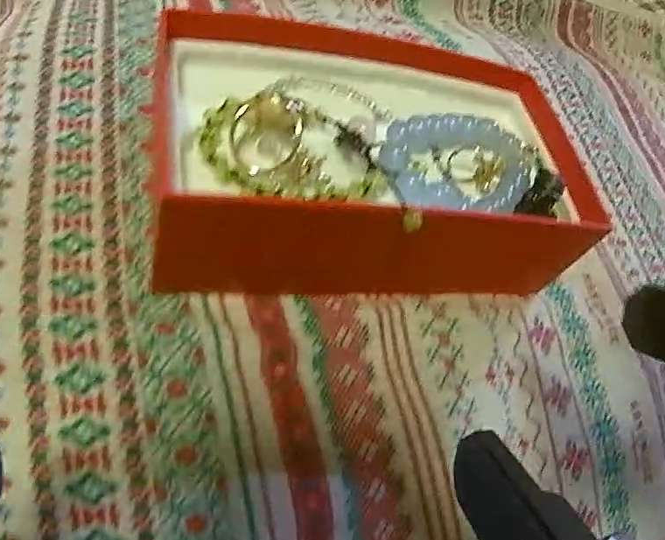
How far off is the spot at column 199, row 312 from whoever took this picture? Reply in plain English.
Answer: In this image, the depth of the spot at column 199, row 312 is roughly 18.5cm.
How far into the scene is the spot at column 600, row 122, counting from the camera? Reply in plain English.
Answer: The camera depth at the spot at column 600, row 122 is 34.4cm.
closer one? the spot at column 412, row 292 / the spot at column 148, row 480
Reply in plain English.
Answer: Of the spot at column 412, row 292 and the spot at column 148, row 480, the shallower in depth is the spot at column 148, row 480.
